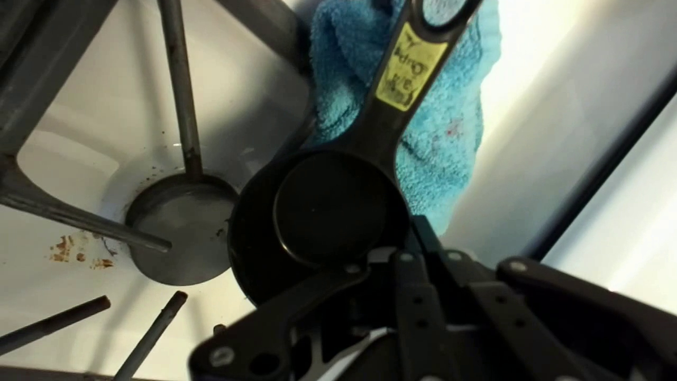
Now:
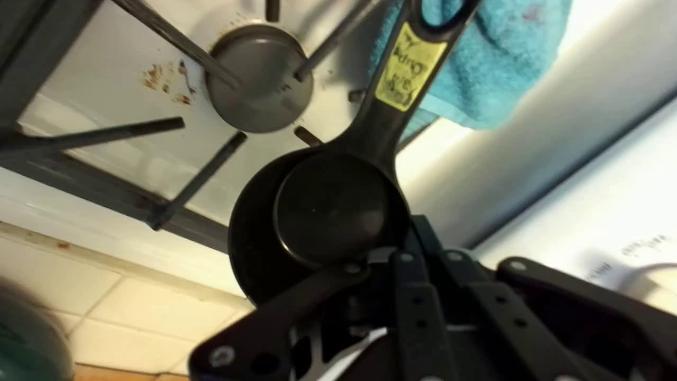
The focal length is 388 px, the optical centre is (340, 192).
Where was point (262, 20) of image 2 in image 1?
[182, 169]
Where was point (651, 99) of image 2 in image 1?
[572, 169]
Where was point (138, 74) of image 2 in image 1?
[45, 251]
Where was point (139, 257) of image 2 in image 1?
out of view
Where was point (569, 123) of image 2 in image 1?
[506, 200]
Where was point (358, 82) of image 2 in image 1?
hidden
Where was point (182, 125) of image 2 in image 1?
[106, 305]
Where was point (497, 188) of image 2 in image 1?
hidden
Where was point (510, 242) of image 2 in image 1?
hidden
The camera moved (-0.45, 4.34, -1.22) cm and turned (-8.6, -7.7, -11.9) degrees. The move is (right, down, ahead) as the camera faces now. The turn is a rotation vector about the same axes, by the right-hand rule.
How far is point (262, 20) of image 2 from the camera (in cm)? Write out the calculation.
Same point in image 1: (182, 169)
Lens distortion: small
With the camera's turn undone = (182, 169) rotated by (8.6, 7.7, 11.9) degrees = (250, 86)
Parallax in y = 86 − 20 = 66 px
Pixels from centre = 86 − 192 = -106 px
Depth = (focal length × move down − pixels from centre × move ahead) / parallax = (388 × 4.34 − (-106) × (-1.22)) / 66 = (1683.92 − 129.32) / 66 = 1554.6 / 66 = 23.6 cm
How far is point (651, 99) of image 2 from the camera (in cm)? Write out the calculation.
Same point in image 1: (572, 169)
Lens distortion: small
With the camera's turn undone = (572, 169) rotated by (8.6, 7.7, 11.9) degrees = (659, 165)
Parallax in y = 165 − 99 = 66 px
Pixels from centre = 165 − 192 = -27 px
Depth = (focal length × move down − pixels from centre × move ahead) / parallax = (388 × 4.34 − (-27) × (-1.22)) / 66 = (1683.92 − 32.94) / 66 = 1650.98 / 66 = 25.0 cm
